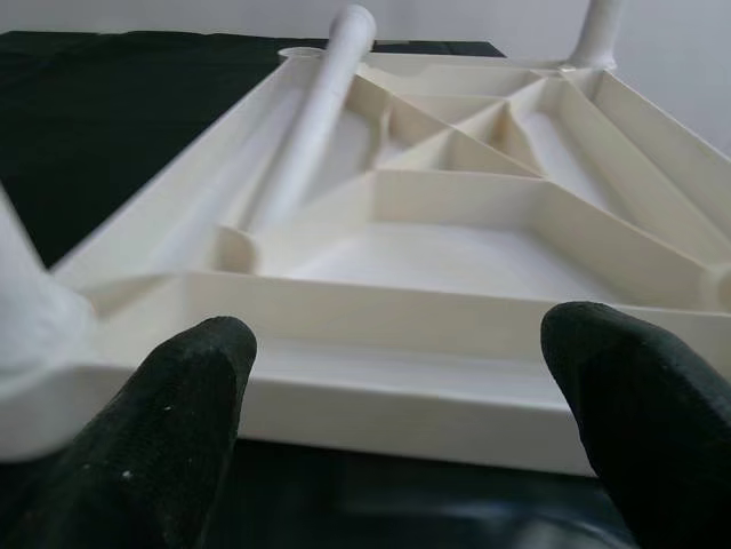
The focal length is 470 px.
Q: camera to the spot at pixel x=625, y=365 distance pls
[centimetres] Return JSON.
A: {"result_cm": 7.4}
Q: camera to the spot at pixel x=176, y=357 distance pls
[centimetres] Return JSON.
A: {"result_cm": 7.3}
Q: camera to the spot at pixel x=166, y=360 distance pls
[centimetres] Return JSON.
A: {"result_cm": 7.2}
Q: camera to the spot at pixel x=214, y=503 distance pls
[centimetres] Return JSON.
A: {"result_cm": 8.2}
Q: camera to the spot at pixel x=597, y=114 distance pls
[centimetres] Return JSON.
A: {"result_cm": 31.6}
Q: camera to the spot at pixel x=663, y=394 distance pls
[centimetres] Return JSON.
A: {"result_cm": 6.6}
